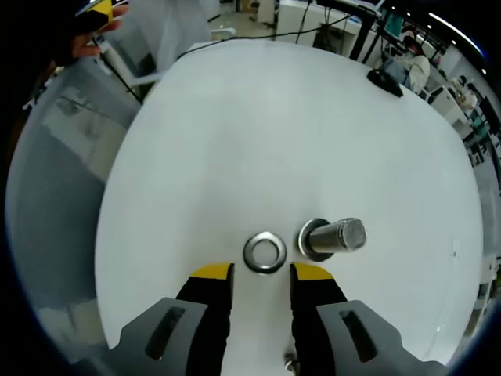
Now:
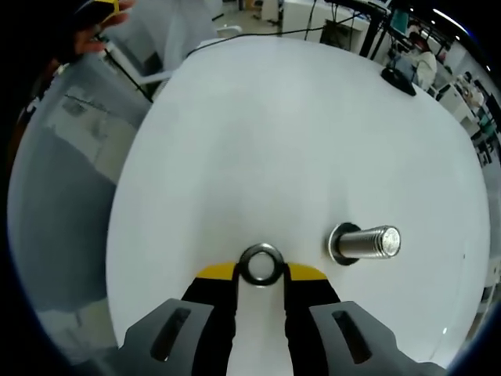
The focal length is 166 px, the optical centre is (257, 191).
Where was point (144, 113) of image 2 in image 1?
[134, 114]
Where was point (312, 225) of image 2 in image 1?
[284, 221]
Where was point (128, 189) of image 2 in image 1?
[118, 185]
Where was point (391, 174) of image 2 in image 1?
[371, 173]
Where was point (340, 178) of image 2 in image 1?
[314, 176]
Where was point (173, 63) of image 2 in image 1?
[166, 64]
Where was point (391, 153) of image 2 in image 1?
[371, 153]
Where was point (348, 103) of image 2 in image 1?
[330, 104]
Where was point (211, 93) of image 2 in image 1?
[198, 95]
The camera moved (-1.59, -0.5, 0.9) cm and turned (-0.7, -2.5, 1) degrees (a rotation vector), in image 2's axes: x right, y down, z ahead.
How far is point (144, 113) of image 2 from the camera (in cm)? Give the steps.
Same point in image 1: (134, 114)
Lens distortion: too large to triangulate
Estimated depth ≈ 20.9 cm
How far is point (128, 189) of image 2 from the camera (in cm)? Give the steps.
Same point in image 1: (118, 185)
Lens distortion: too large to triangulate
Estimated depth ≈ 14.4 cm
